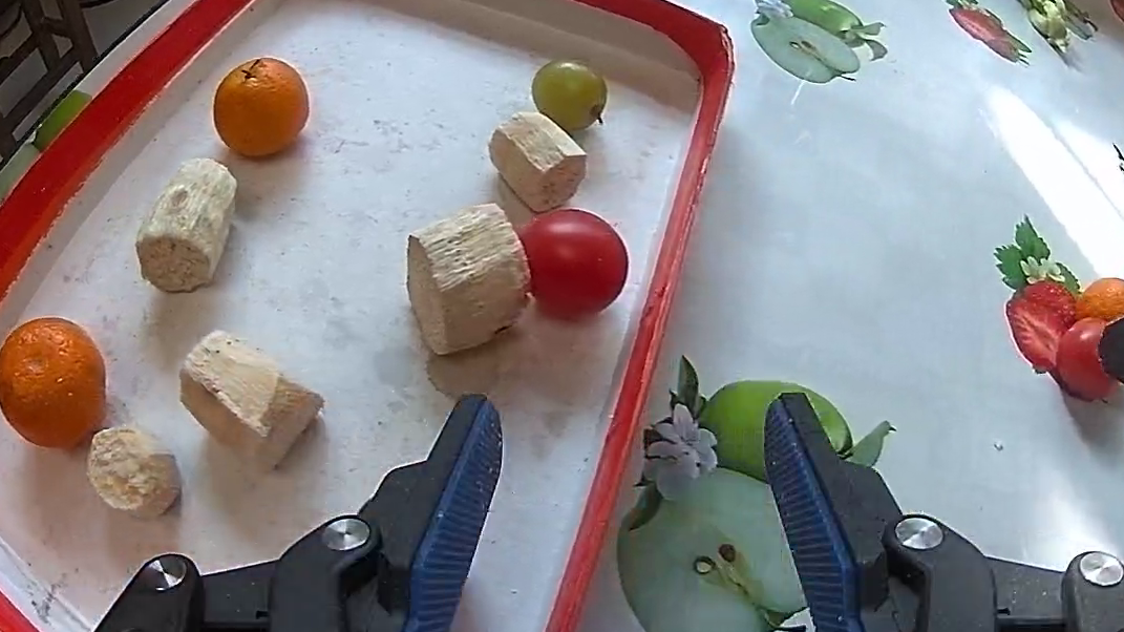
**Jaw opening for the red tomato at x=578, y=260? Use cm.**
2.8cm.

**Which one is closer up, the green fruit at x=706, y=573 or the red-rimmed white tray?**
The green fruit.

